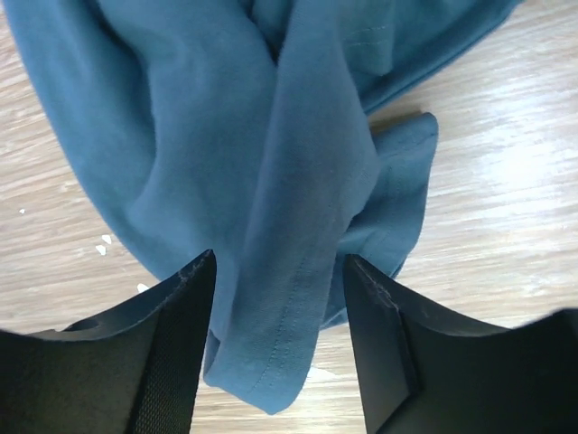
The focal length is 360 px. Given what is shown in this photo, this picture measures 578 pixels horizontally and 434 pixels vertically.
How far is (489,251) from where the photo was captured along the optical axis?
0.623 feet

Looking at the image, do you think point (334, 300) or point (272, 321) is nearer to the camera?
point (272, 321)

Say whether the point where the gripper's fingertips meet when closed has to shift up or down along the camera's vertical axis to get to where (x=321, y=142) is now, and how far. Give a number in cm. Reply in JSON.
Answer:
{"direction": "up", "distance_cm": 4.4}

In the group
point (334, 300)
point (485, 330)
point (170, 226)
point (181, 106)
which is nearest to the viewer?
point (485, 330)

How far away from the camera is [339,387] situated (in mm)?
245

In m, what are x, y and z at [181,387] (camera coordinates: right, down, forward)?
(-0.030, 0.047, 0.099)

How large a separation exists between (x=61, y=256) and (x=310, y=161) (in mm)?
213

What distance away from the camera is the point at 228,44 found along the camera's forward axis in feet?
0.400

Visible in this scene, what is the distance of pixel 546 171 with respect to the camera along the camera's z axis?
0.557ft

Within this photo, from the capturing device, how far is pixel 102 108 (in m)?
0.149

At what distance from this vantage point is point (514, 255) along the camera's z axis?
188mm

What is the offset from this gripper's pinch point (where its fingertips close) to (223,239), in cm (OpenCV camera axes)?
(-2.5, -1.0, 0.2)

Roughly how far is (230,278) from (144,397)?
0.271 ft

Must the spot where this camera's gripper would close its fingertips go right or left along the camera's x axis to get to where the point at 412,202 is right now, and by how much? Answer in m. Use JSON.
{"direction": "right", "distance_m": 0.062}

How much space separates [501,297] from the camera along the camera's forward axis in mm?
199

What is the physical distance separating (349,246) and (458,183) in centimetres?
6.4

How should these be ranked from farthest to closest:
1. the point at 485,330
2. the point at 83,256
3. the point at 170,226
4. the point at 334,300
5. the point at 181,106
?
the point at 83,256
the point at 334,300
the point at 170,226
the point at 181,106
the point at 485,330

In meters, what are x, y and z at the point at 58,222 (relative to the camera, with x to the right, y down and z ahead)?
(-0.155, 0.003, 0.236)

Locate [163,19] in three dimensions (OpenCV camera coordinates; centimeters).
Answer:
(-4.5, -7.2, 12.6)

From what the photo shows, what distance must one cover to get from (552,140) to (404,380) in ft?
0.491

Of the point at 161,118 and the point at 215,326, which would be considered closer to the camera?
the point at 161,118

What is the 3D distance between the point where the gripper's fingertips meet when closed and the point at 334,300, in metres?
0.047

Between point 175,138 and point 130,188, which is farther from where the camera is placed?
point 130,188

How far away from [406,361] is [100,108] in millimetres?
150

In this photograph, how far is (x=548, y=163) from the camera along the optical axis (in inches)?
6.63

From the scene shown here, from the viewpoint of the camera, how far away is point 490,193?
0.179 metres

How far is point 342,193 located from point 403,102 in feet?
0.221
